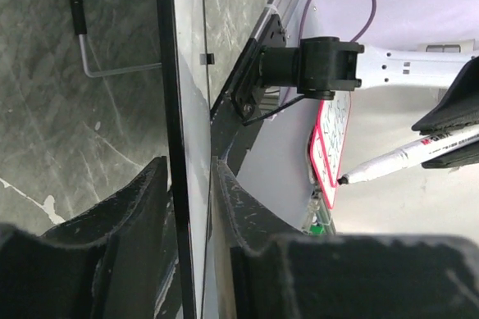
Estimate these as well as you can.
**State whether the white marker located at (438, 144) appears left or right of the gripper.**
Right.

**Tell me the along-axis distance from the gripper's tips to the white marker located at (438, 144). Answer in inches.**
0.5 in.

